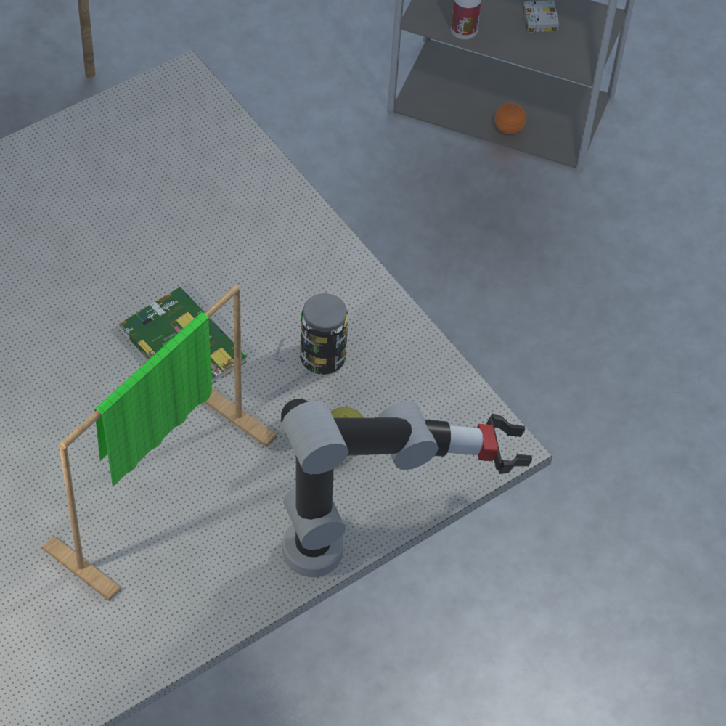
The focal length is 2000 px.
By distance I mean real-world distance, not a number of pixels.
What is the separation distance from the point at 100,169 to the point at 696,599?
1671 millimetres

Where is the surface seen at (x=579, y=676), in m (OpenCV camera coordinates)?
(0.479, 0.693, 4.419)

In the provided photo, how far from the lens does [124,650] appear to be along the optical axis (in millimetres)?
3400

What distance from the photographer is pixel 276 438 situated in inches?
144.15

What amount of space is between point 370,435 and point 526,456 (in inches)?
13.12

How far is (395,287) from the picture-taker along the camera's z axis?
3.88 meters

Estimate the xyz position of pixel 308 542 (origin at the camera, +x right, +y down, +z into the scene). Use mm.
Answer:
(-92, 306, 3400)

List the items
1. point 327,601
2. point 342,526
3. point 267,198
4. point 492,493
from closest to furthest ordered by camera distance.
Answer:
point 342,526, point 492,493, point 267,198, point 327,601

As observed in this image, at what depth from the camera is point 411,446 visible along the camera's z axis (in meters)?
3.40

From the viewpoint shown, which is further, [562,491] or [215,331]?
[562,491]

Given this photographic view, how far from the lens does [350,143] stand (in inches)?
208.65

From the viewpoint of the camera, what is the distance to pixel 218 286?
3859 millimetres

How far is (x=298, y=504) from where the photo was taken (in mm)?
3367

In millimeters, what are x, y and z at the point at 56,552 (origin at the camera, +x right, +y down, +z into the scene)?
(-535, 330, 3491)

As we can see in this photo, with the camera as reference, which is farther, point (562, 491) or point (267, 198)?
point (562, 491)

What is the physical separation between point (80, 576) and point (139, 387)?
41.5 cm

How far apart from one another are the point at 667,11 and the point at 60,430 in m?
2.68

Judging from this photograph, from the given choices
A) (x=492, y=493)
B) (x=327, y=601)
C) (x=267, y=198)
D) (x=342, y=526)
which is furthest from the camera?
(x=327, y=601)

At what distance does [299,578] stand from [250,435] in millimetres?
309

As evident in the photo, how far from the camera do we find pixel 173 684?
3.37m

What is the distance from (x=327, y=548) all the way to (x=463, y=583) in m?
1.12

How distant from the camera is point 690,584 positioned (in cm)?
456.6

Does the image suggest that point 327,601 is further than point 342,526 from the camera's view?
Yes
